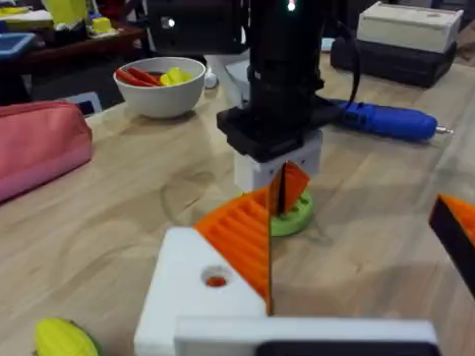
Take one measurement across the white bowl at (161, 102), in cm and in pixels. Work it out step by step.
Physical size ≈ 13.3 cm
Edge pixels: (119, 87), (202, 87)
Size in the image = 202 - 119 = 83 px
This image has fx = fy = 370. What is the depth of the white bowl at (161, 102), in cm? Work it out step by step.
Distance from the camera = focal length · physical size / size in the image = 370 · 13.3 / 83 = 59.3 cm
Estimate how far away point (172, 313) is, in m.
0.118
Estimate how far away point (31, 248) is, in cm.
40.0
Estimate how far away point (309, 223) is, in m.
0.427
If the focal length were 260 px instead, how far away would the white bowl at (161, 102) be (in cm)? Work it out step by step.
Distance from the camera = focal length · physical size / size in the image = 260 · 13.3 / 83 = 41.7 cm
